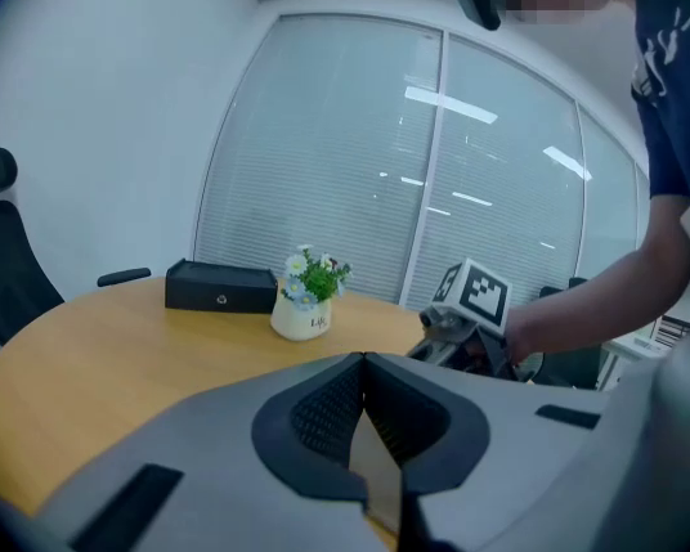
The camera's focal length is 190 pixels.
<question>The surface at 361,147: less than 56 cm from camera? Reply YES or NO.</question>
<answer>NO.</answer>
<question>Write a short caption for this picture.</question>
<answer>Gripper's view of an office table</answer>
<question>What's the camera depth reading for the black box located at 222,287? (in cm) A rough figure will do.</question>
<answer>39 cm.</answer>
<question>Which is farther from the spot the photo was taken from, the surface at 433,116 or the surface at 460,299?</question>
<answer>The surface at 433,116.</answer>
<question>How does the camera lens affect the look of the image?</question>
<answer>The view is wide and distorted, with straight lines bending near the edges.</answer>
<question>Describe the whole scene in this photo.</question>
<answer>A gripper with dark padded jaws points across a wooden table in an office-like room, where a dark box and a white pot of flowers sit. On the right, a person's arm reaches in with another device that has a black-and-white marker cube on it. Behind the table are large glass panels with blinds, and there is a black chair on the left.</answer>
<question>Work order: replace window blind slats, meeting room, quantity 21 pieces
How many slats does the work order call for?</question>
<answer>21 pieces</answer>
